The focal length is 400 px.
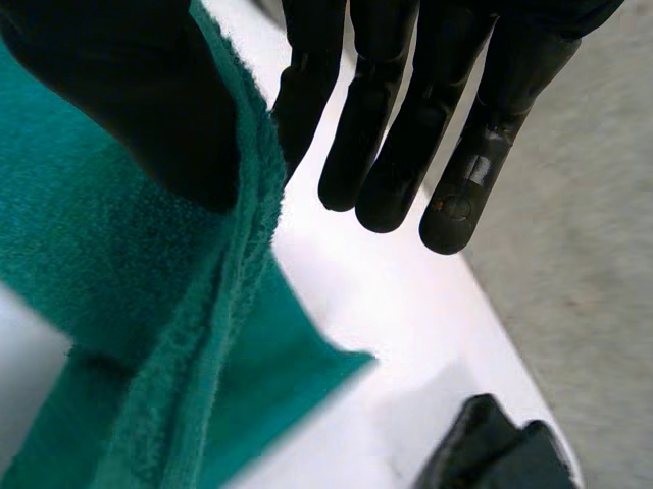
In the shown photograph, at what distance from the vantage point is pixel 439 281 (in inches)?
21.99

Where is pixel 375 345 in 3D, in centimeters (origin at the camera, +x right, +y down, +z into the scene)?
(5.2, 10.3, 39.4)

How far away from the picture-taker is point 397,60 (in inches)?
5.22

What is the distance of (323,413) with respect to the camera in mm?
312

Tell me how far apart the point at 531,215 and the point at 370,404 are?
0.411 metres

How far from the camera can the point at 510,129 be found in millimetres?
118

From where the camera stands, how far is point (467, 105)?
63.0 centimetres

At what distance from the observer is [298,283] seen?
361mm

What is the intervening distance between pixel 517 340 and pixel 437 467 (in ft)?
1.146

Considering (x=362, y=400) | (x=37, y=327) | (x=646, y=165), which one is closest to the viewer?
(x=37, y=327)

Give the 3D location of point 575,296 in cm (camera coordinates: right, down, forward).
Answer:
(36.8, 8.1, 58.0)

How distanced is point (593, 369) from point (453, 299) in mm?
235

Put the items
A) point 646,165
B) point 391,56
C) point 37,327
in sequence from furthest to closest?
point 646,165 > point 37,327 > point 391,56

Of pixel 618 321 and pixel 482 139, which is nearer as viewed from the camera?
pixel 482 139

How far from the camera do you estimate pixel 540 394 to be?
0.625 meters

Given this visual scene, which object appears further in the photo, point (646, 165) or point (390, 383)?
point (646, 165)

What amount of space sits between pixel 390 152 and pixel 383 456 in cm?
29.2

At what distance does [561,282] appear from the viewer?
588 millimetres

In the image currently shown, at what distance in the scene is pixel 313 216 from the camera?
42.4cm

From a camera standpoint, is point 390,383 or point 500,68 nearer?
point 500,68

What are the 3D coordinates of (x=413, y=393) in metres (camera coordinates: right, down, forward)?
(0.091, 0.153, 0.400)

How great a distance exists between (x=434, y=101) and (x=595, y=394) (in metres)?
0.642

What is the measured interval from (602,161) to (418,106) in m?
0.540
